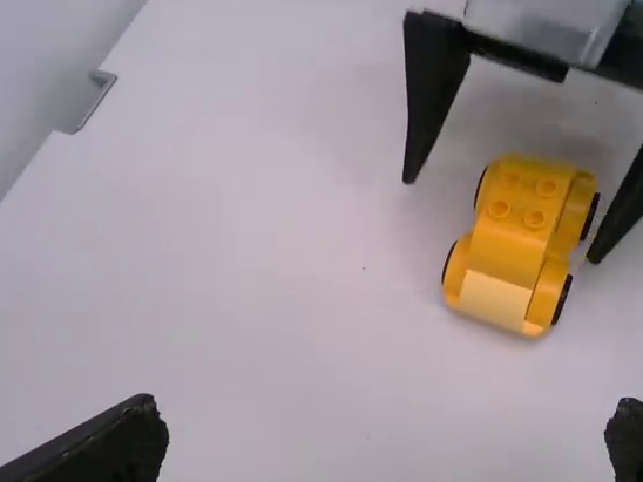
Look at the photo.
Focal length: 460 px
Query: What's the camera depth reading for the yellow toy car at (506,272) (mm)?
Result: 208
